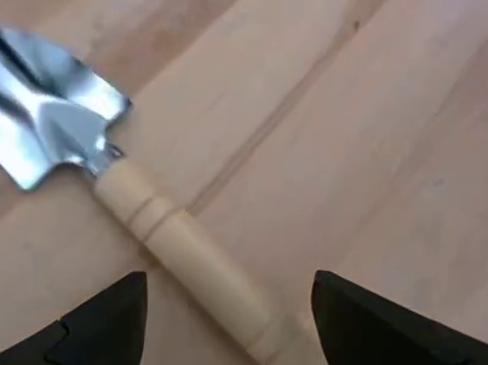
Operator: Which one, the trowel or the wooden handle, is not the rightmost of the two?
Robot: the trowel
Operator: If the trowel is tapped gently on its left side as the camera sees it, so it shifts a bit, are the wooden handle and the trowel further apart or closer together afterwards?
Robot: closer together
